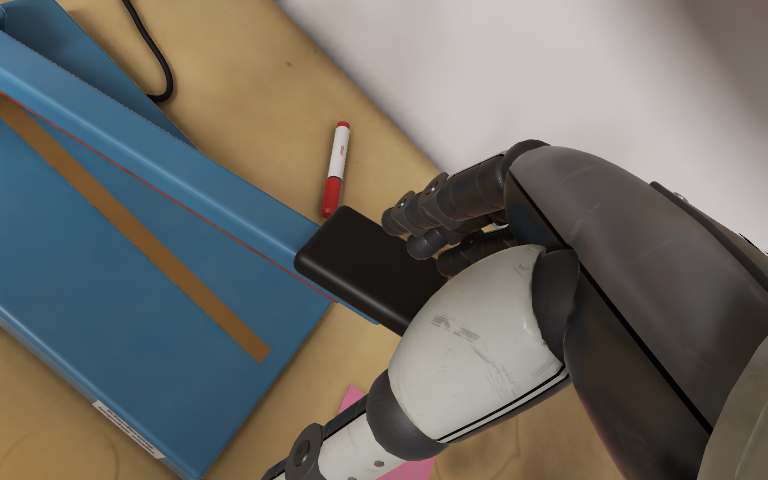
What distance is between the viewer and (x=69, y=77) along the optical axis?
31.3 centimetres

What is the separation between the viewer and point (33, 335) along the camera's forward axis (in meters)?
0.31

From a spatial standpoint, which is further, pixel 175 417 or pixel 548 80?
pixel 548 80

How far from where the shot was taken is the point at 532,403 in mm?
80

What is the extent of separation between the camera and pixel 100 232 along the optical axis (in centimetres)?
36.0

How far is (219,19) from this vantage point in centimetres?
55.2

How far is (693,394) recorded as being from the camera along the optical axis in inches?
2.03

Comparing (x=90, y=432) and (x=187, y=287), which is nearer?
(x=90, y=432)

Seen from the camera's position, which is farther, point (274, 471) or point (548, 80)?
point (548, 80)

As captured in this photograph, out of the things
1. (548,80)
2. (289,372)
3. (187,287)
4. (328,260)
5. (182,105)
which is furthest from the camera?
(548,80)

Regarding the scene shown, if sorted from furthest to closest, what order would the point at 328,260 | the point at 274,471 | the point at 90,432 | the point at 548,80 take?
the point at 548,80
the point at 90,432
the point at 328,260
the point at 274,471

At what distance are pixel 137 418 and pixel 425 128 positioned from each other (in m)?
0.50

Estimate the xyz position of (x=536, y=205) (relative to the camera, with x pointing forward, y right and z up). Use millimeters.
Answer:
(91, 28, 6)

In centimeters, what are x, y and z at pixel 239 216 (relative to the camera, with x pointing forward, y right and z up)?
(28.5, -8.4, 1.4)

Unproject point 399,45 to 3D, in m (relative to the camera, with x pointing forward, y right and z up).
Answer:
(0.611, 0.019, 0.243)

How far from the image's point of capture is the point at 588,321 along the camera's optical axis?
0.07 metres

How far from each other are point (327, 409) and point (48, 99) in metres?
0.33

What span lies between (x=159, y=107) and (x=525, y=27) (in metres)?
0.40

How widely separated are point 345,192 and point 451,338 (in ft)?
1.66

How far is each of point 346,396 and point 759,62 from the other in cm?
53.1

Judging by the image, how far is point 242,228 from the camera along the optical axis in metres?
0.28

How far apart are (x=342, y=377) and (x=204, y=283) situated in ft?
0.55

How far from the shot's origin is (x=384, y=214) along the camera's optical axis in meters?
0.18
